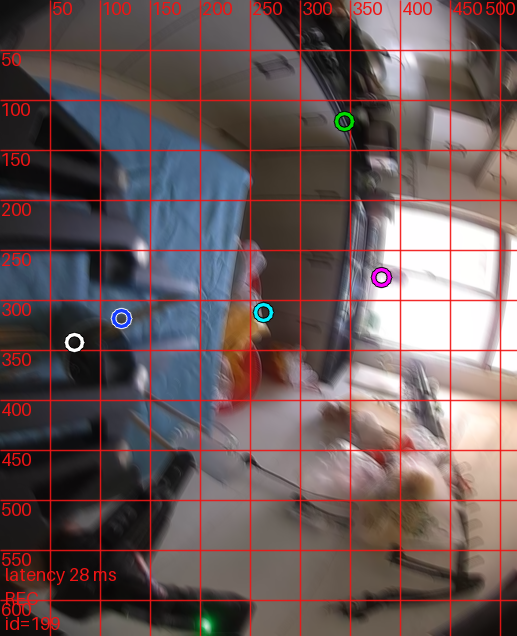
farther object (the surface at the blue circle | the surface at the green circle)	The surface at the green circle
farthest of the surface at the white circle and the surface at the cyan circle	The surface at the cyan circle
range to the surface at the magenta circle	1.714 meters
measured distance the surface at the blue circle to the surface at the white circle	0.062 meters
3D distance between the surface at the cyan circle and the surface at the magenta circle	0.996 meters
